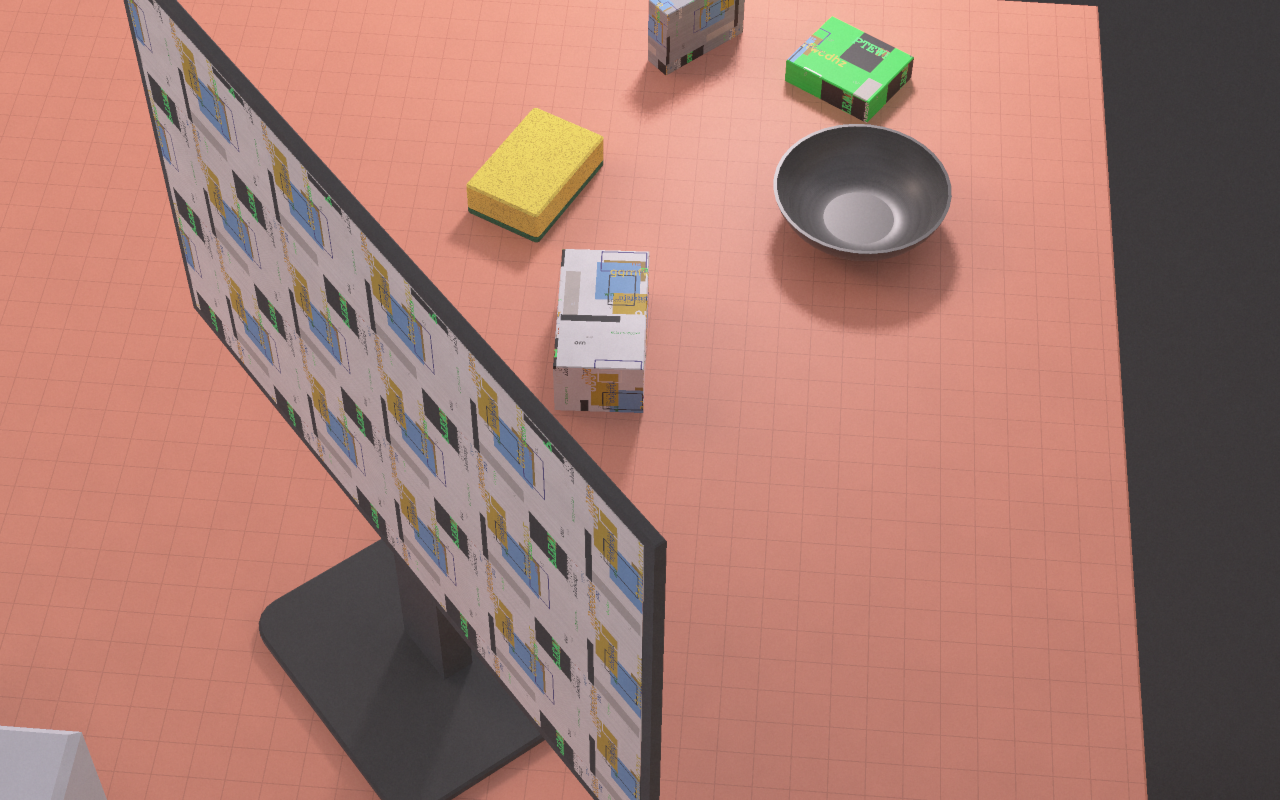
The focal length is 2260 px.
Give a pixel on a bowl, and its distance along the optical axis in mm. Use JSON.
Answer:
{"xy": [862, 191], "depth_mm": 2012}

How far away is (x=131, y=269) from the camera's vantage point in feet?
6.413

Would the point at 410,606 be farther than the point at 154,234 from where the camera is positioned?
No

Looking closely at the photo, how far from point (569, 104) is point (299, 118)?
0.811ft

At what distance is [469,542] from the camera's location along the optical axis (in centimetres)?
143.5

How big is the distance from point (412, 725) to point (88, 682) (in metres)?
0.250

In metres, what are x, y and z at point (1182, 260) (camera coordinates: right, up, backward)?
(0.739, 0.190, -3.082)

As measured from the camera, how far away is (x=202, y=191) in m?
1.558

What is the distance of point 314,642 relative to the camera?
1.711 meters

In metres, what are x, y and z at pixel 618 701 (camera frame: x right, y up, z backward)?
(-0.013, -0.178, -1.339)

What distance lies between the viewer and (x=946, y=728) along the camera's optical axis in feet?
5.514

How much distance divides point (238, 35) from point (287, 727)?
29.70 inches

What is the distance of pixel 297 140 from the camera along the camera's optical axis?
1.349m

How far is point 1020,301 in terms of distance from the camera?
1.939 m

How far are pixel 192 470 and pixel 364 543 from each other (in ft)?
0.525

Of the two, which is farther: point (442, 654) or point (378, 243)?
point (442, 654)

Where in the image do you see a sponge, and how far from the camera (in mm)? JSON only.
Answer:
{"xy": [535, 174], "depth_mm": 1979}

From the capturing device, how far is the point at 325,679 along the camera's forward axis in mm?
1691

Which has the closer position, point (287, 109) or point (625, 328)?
point (625, 328)
